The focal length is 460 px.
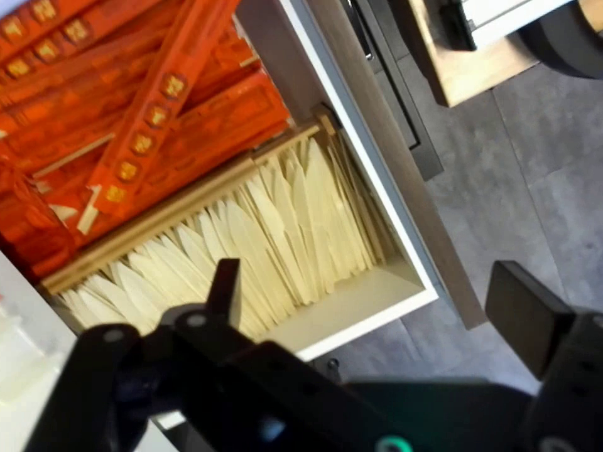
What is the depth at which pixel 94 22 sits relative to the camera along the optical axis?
0.328m

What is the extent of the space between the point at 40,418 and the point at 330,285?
39.7 cm

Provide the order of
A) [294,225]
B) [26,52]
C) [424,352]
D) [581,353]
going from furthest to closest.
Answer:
[424,352] → [294,225] → [26,52] → [581,353]

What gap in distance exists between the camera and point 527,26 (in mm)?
373

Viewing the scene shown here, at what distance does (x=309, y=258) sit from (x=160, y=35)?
9.40 inches

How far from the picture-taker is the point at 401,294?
0.411m

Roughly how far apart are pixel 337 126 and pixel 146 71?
0.515 ft

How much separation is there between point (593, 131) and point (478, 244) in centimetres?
36.2

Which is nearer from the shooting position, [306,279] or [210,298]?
[210,298]

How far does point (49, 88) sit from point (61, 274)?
160 millimetres

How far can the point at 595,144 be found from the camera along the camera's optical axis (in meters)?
1.123

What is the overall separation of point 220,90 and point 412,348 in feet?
3.590

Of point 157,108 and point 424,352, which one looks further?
point 424,352

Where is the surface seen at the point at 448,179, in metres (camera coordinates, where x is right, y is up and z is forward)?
(0.351, 0.112, 1.126)

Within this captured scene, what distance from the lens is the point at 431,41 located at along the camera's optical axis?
39.0 cm

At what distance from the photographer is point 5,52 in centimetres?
32.4

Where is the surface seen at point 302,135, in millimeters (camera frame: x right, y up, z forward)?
(0, 75, 383)

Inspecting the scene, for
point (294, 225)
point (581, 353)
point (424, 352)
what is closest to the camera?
point (581, 353)

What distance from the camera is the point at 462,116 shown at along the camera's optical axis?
1078 millimetres

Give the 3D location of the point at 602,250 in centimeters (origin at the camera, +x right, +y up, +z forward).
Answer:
(76.8, -6.4, 122.9)

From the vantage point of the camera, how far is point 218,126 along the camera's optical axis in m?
0.375

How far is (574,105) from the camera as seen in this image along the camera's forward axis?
42.79 inches

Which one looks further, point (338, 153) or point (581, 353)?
point (338, 153)
